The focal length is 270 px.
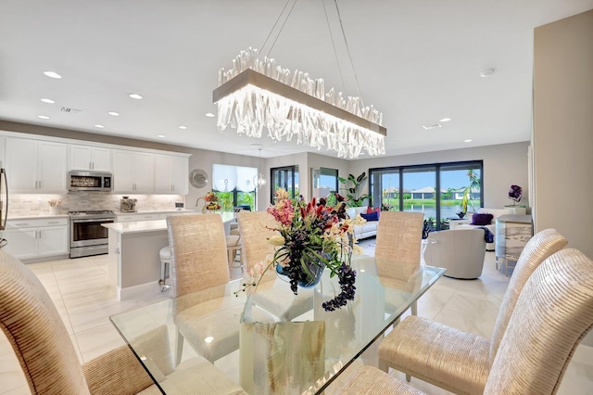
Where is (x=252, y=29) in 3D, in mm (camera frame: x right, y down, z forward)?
(-361, -1379, 2174)

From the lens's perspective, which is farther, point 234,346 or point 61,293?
point 61,293

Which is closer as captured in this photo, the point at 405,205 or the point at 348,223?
the point at 348,223

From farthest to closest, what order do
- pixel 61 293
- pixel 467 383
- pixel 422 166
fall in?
pixel 422 166 → pixel 61 293 → pixel 467 383

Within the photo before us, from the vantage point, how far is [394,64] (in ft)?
9.00

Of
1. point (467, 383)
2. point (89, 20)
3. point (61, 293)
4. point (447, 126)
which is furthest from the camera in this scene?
point (447, 126)

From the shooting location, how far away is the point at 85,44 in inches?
94.1

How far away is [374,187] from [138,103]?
757cm

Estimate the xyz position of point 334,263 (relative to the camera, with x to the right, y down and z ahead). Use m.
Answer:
(0.22, 0.37, 1.49)

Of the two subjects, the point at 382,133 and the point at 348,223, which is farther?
the point at 382,133

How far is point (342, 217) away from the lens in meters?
1.50

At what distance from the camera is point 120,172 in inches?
234

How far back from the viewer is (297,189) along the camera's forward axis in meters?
8.45

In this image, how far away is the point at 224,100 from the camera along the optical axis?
1.71 metres

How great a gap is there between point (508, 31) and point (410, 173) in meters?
6.68

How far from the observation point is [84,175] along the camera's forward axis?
5.50 meters

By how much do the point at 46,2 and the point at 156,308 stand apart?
227 cm

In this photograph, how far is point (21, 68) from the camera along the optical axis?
282 cm

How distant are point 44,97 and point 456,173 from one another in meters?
9.17

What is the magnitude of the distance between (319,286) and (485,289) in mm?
3039

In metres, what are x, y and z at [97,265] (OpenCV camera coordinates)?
(-3.62, 1.24, 4.82)

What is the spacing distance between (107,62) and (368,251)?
546 centimetres

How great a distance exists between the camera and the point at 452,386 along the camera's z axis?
1302mm
